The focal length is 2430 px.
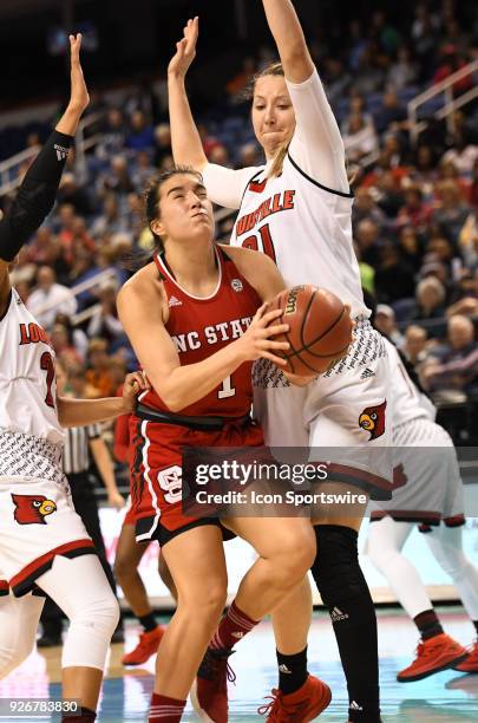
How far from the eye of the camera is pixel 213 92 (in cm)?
4091

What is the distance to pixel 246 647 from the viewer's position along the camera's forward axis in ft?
47.5

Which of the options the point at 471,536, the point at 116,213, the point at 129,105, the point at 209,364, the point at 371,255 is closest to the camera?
the point at 209,364

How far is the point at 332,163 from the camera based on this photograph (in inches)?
345

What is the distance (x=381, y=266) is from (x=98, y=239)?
9369 mm

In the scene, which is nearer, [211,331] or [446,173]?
[211,331]

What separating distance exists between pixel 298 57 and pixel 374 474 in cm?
157

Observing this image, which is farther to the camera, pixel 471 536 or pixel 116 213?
pixel 116 213

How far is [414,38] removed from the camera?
33312 mm

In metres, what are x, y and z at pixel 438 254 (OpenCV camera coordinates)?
(1.88, -1.01, 22.97)

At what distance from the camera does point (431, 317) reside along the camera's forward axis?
22.1 m

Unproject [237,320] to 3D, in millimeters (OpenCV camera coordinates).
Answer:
(-4, -143, 8539)

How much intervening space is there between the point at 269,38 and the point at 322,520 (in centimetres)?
3237

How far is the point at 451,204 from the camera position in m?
24.4

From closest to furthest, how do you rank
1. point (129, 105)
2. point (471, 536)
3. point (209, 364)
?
point (209, 364) → point (471, 536) → point (129, 105)

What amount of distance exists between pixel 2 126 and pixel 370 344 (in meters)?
37.1

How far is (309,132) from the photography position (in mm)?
8570

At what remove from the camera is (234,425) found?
866 cm

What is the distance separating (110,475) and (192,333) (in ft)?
26.8

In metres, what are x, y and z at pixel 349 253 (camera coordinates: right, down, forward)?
(0.41, -0.40, 9.01)

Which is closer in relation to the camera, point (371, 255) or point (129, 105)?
point (371, 255)

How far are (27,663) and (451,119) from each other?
49.6ft

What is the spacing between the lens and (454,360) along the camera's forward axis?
64.7ft
